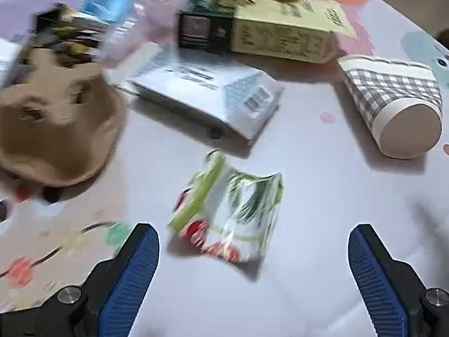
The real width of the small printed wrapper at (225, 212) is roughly 5.6 cm.
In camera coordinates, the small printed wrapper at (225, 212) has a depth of 20.0 cm.
